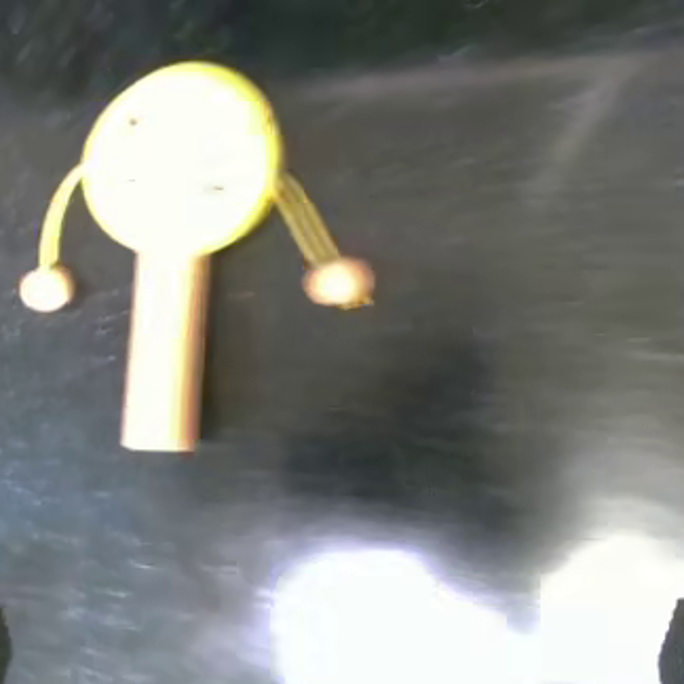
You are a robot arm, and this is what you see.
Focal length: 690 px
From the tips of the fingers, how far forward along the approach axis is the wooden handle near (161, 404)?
8.9 cm
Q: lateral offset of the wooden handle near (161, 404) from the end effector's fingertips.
5.6 cm to the left
